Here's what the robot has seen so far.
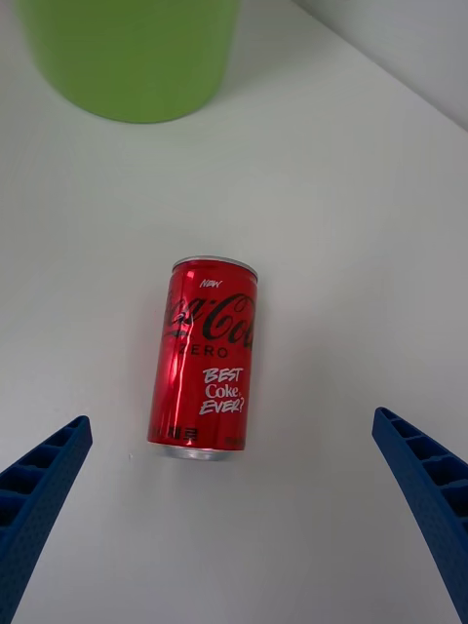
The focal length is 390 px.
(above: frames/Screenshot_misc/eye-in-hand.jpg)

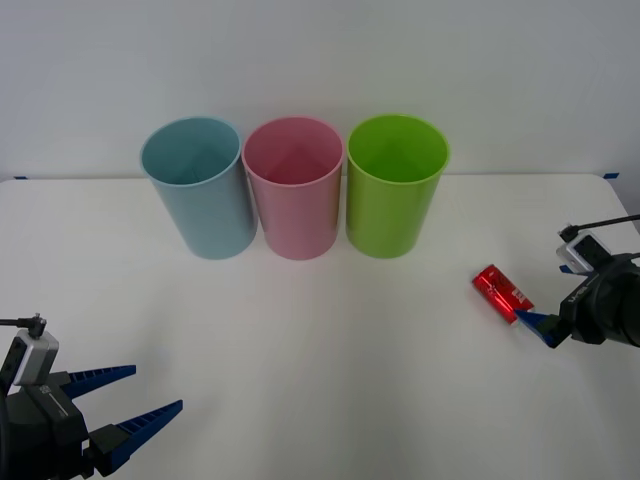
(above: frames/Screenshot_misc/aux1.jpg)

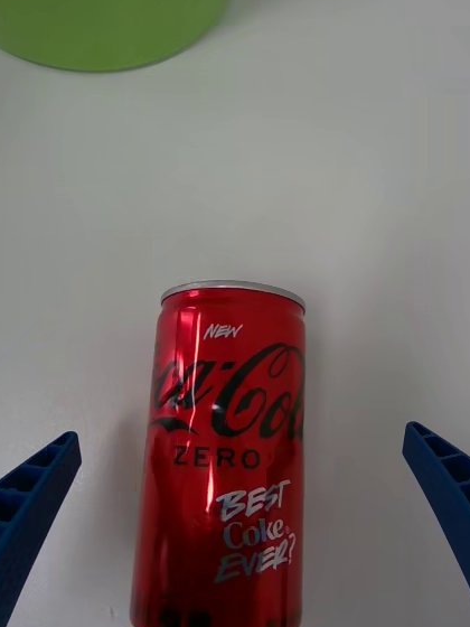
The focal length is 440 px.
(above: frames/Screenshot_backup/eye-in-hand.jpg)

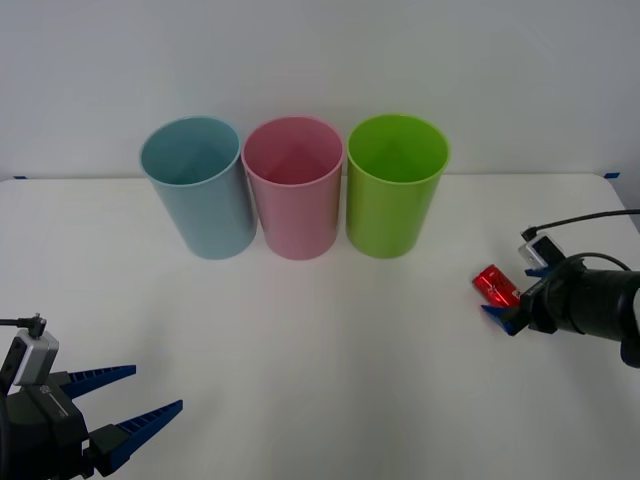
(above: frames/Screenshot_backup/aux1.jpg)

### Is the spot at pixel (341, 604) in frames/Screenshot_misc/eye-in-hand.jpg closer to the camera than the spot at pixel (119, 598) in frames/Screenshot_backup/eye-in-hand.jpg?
No

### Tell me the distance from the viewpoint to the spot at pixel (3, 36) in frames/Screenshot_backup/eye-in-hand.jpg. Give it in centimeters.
Around 19.7 cm

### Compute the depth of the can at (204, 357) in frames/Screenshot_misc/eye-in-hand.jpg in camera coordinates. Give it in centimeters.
Around 19.2 cm

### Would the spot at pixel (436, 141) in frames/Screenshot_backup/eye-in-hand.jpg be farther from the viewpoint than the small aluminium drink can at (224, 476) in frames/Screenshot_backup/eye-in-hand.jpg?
Yes

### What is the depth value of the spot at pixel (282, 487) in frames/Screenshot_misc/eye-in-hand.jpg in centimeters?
Around 22.8 cm

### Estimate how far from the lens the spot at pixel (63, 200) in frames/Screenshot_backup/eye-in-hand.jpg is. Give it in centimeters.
Around 19.0 cm

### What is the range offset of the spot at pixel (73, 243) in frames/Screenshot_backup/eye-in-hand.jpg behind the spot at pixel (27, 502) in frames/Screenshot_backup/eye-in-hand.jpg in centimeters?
Around 8.5 cm

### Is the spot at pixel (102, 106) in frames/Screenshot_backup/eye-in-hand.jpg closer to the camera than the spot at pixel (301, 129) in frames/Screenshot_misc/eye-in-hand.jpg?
Yes

